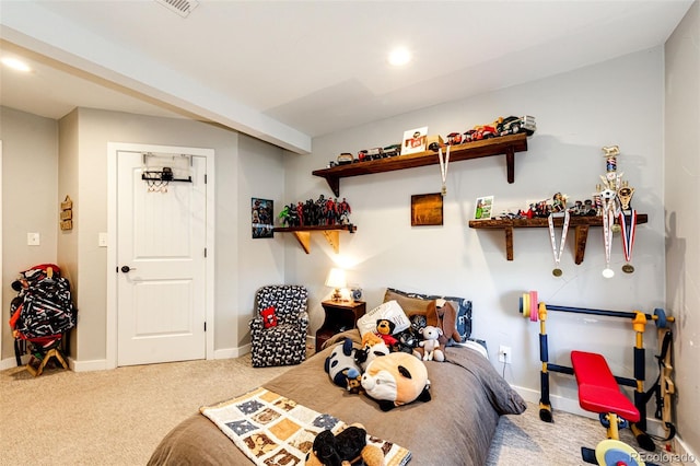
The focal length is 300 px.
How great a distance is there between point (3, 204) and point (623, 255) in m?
5.28

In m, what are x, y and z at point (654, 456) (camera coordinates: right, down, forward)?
(1.74, 1.28, 1.71)

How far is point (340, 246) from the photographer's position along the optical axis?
336 centimetres

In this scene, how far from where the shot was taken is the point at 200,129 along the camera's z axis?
322 centimetres

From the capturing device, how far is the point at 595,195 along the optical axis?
6.45 ft

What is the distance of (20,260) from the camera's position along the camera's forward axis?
2990 millimetres

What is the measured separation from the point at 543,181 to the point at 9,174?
4.85 metres

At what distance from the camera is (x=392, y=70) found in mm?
2209

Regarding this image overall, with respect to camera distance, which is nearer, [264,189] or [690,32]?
[690,32]

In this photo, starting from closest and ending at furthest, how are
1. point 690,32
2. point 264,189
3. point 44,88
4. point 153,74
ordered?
point 690,32 < point 153,74 < point 44,88 < point 264,189

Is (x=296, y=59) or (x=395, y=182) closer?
(x=296, y=59)

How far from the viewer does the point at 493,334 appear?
2451 millimetres

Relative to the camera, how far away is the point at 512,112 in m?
2.40

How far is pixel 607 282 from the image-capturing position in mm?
2061

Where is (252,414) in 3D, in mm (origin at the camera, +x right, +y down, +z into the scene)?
(-445, 822, 1356)

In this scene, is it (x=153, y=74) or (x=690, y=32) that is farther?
(x=153, y=74)

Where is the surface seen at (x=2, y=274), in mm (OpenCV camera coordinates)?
(-3372, 398, 2900)

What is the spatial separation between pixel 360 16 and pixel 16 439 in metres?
3.33

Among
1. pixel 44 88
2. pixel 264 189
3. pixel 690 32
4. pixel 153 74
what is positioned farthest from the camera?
pixel 264 189

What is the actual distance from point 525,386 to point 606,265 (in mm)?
1090

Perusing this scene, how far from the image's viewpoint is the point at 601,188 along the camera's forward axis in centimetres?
206

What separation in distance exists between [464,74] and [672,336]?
2172 millimetres

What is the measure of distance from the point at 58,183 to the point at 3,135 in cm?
56
